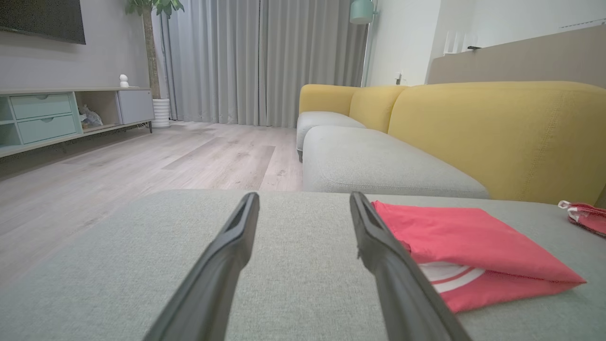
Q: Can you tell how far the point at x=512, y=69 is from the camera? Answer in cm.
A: 102.4 cm
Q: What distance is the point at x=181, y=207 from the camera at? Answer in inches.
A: 16.0 in
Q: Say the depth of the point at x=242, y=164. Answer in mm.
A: 1784 mm
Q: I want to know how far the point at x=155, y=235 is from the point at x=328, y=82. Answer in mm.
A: 3530 mm
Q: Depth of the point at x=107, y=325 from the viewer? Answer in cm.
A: 19.6 cm
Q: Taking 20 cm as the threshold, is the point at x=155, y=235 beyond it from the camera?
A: yes
